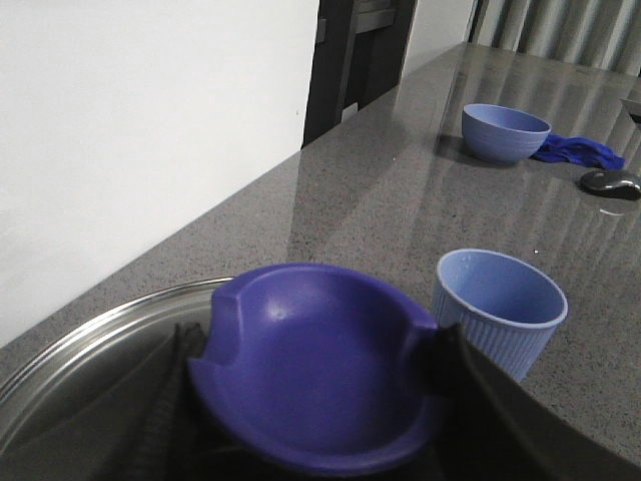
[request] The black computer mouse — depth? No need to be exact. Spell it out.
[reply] seventy-eight centimetres
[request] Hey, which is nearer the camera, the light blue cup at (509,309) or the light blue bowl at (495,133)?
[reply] the light blue cup
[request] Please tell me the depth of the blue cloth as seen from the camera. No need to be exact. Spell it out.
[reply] ninety centimetres
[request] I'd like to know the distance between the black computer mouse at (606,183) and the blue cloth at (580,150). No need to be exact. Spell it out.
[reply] fourteen centimetres
